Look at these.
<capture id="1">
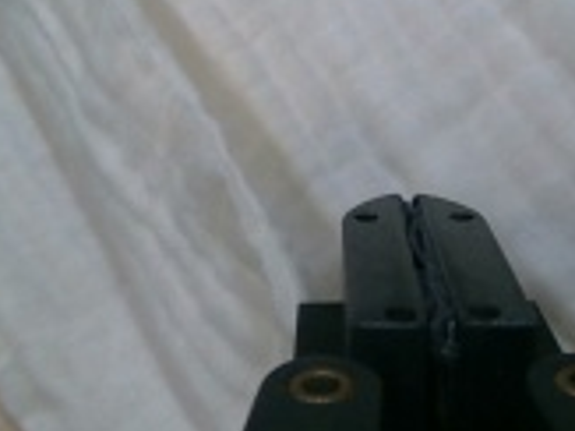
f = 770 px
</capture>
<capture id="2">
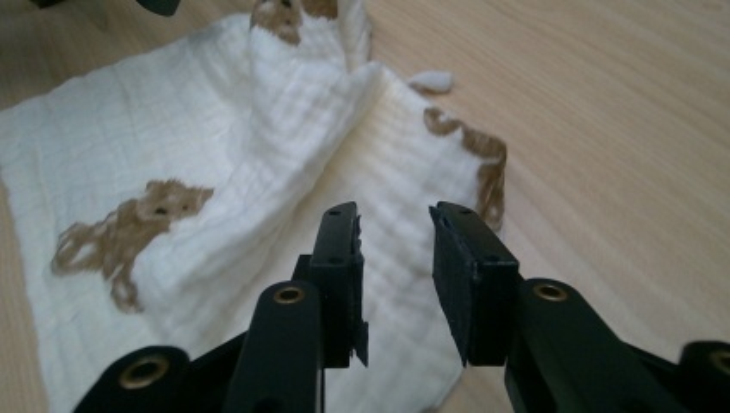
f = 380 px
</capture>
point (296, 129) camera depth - 146 millimeters.
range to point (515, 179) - 170 millimeters.
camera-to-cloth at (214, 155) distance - 194 millimeters.
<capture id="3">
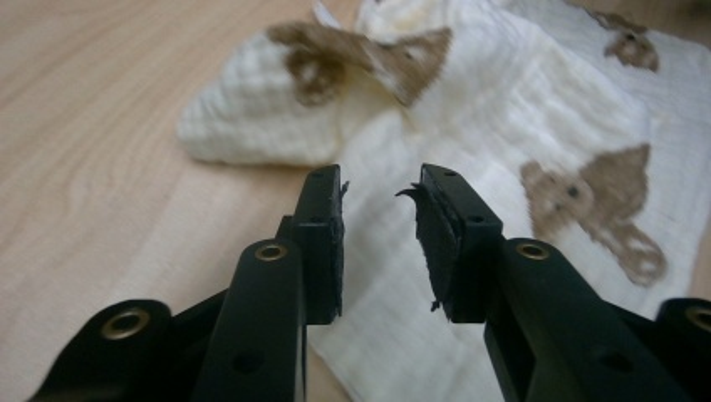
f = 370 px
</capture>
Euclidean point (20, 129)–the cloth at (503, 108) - 217 millimeters.
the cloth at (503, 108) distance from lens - 184 millimeters.
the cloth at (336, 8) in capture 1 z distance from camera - 147 millimeters.
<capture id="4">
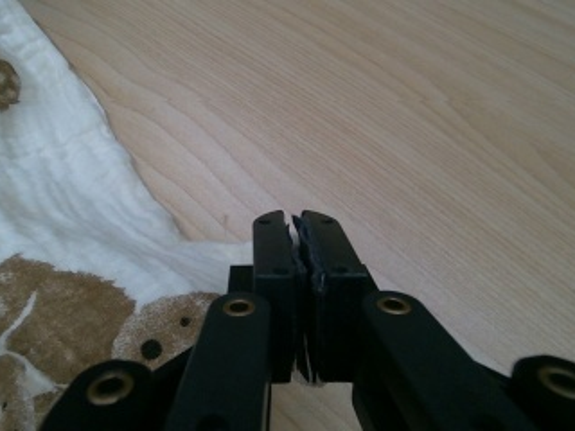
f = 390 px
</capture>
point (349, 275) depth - 75 millimeters.
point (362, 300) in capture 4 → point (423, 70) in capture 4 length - 183 millimeters.
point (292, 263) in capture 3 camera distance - 71 millimeters.
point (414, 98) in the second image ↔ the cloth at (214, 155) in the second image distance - 105 millimeters.
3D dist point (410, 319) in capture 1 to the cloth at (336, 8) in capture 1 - 87 millimeters.
